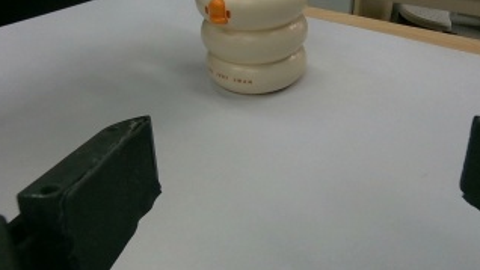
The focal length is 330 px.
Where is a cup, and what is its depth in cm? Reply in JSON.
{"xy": [257, 39], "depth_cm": 28.2}
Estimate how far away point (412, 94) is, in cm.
31.2
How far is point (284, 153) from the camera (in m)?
0.25
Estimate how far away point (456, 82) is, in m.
0.33
